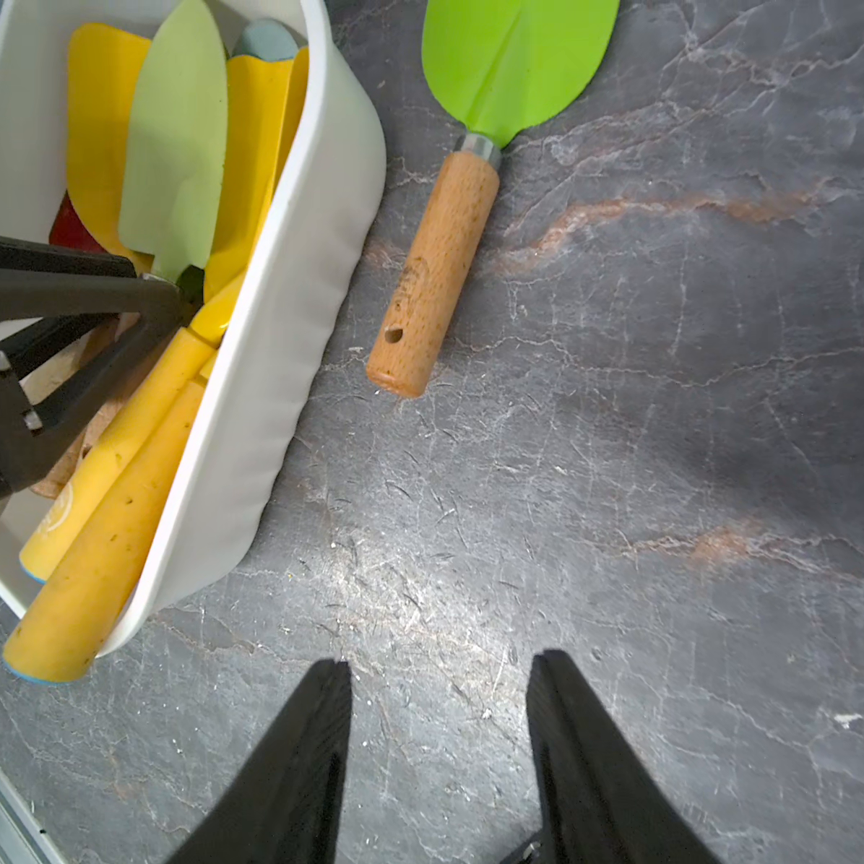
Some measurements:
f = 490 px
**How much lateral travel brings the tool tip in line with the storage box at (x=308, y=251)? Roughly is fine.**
Left: 5 centimeters

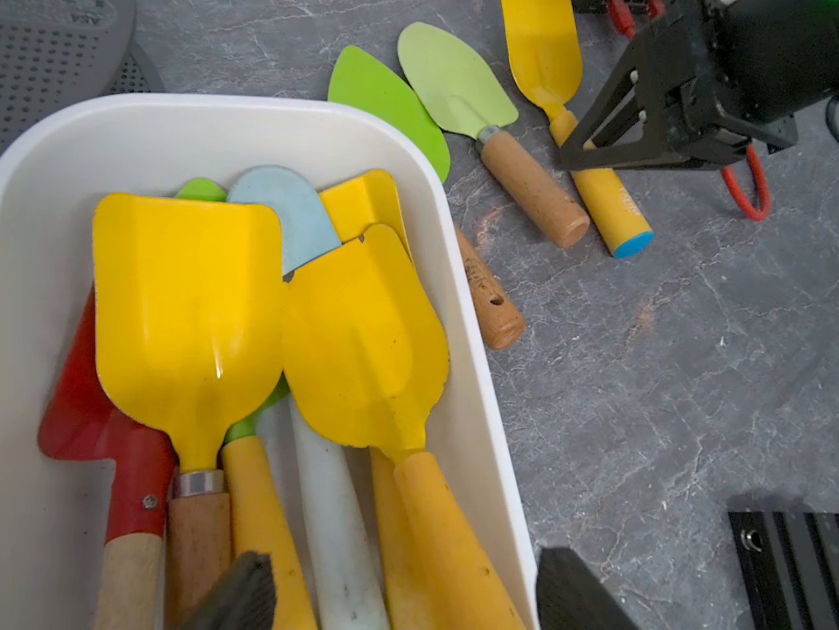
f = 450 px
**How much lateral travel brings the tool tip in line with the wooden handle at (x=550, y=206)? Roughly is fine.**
Right: 9 centimeters

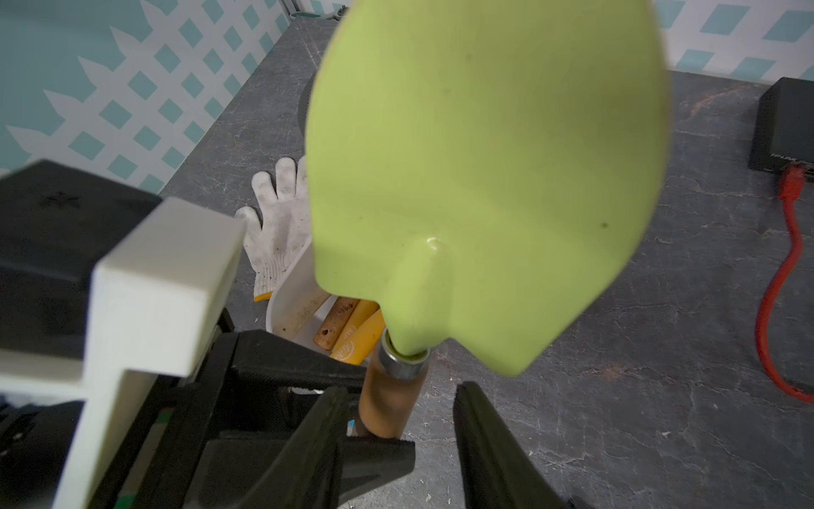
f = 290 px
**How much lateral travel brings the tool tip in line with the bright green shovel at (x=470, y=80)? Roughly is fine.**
Right: 1 centimeter

